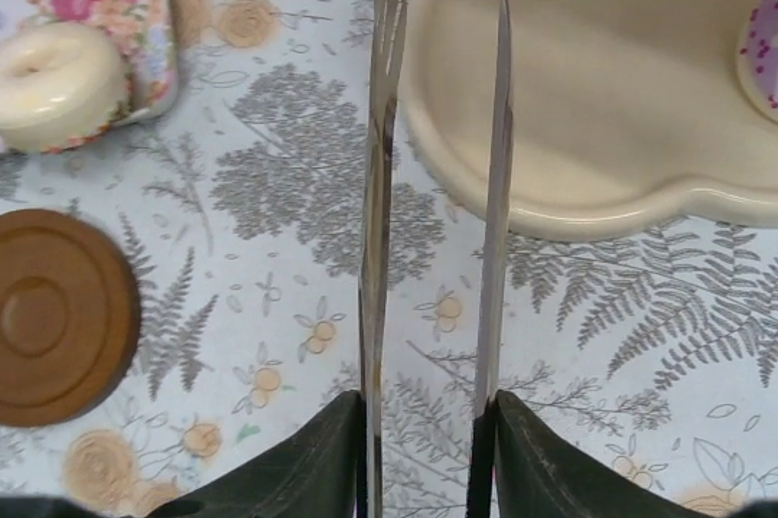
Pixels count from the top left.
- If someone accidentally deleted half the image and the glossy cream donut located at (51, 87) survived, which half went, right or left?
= right
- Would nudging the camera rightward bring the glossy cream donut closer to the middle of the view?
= no
